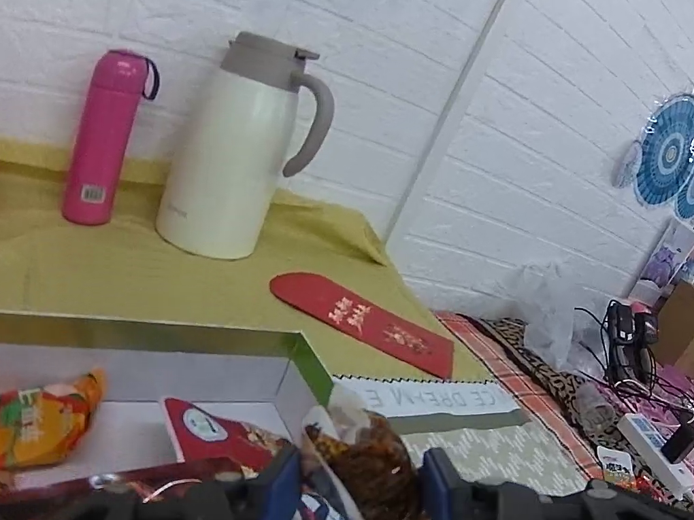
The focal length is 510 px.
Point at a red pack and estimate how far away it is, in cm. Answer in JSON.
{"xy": [216, 427], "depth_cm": 28.7}
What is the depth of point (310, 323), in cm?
53.7
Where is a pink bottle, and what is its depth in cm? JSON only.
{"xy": [104, 139], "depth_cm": 46.6}
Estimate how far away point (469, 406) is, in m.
0.524
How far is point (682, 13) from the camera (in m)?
0.812
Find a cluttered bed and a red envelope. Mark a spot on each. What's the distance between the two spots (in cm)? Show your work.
Cluttered bed: at (672, 414), depth ≈ 101.8 cm
Red envelope: at (366, 322), depth ≈ 58.5 cm
Difference across the image ≈ 71.2 cm
Depth difference = 101.8 − 58.5 = 43.3 cm
Straight-line distance = √(difference across the image² + depth difference²) = √(71.2² + 43.3²) = 83.3 cm
